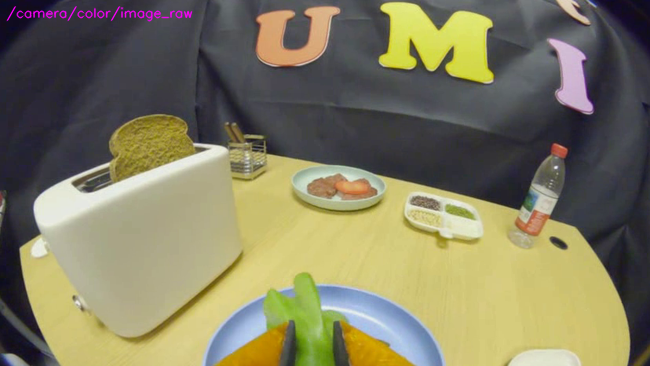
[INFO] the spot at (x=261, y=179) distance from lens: 63.2cm
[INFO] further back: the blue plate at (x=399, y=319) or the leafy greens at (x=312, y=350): the blue plate
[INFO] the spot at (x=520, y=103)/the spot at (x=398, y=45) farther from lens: the spot at (x=398, y=45)
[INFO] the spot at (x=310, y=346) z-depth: 11.2cm
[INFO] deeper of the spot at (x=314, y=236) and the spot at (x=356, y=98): the spot at (x=356, y=98)
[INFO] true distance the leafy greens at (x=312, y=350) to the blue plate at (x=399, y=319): 13.0cm
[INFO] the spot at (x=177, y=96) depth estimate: 85.1cm
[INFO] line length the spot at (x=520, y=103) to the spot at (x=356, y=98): 54.2cm
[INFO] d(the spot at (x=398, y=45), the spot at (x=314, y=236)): 71.8cm
